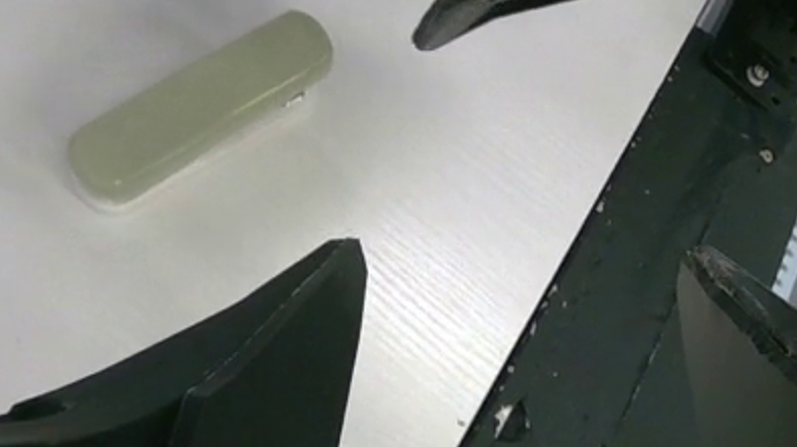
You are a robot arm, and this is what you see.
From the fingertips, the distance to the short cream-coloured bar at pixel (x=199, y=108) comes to 187 mm.
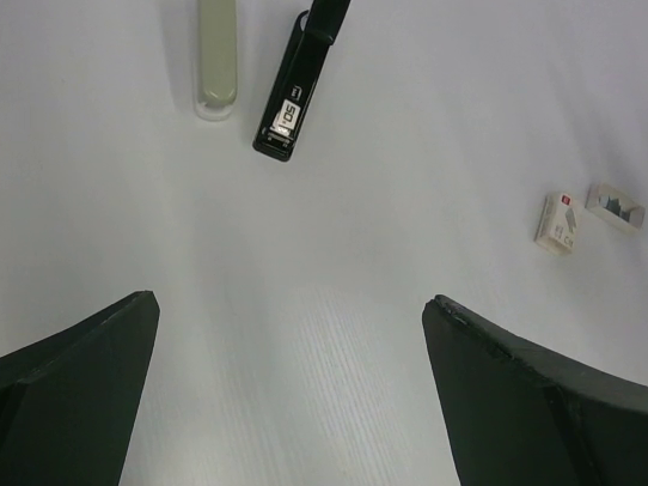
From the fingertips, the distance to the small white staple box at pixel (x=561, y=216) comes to 380 mm.
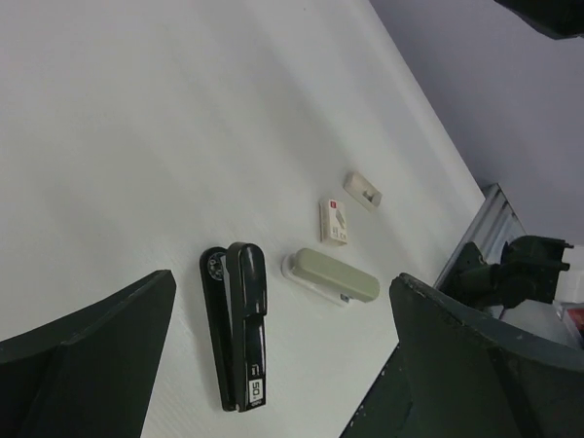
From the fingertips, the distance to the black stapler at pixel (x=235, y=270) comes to 180 mm.
